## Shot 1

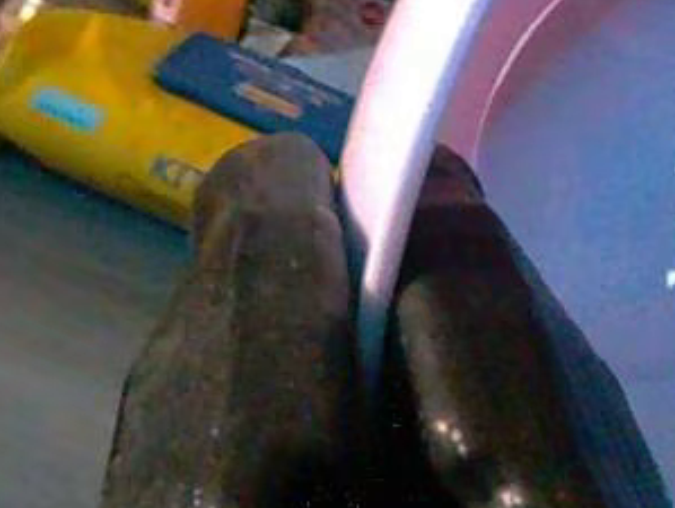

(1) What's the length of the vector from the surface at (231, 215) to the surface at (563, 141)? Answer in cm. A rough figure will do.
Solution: 7
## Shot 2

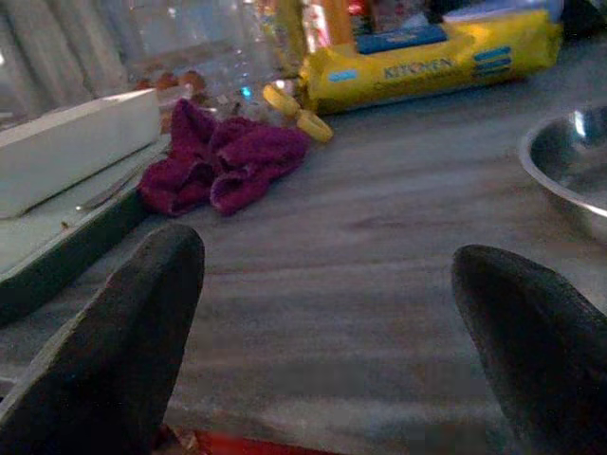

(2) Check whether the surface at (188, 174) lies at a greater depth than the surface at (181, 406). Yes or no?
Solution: Yes.
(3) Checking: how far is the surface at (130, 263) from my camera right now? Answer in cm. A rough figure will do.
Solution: 8
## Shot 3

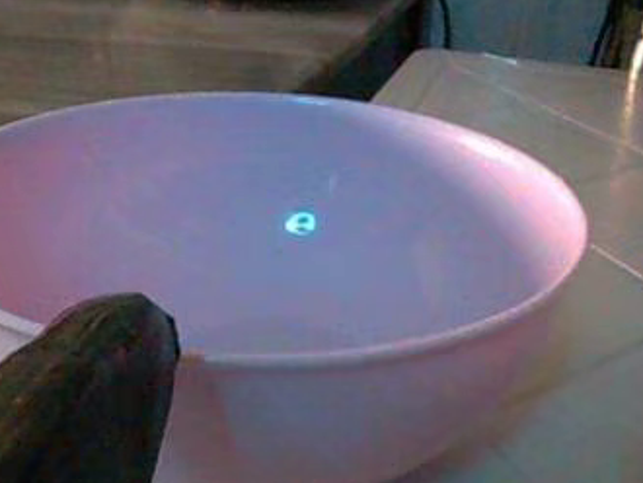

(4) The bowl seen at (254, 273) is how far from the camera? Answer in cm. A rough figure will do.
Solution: 22
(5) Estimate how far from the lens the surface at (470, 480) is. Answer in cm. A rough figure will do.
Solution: 18
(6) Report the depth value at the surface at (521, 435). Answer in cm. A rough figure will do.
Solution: 19
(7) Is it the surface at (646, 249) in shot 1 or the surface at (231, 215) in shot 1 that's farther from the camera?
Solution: surface at (646, 249) in shot 1
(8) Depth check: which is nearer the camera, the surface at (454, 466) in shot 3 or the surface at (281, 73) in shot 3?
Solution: surface at (454, 466) in shot 3
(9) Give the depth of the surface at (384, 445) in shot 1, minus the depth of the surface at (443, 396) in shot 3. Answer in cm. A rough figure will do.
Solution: -6
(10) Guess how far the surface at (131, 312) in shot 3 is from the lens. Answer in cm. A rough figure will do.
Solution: 9
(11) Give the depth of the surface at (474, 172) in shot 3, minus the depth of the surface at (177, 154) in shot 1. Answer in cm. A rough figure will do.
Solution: -13
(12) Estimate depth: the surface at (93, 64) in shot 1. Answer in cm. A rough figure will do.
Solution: 34
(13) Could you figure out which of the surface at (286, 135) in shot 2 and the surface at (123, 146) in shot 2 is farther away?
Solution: surface at (123, 146) in shot 2
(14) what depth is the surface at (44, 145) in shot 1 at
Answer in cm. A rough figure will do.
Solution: 34
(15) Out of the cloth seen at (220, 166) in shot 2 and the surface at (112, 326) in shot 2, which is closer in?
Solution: surface at (112, 326) in shot 2
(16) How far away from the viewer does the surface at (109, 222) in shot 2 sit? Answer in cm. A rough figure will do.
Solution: 27
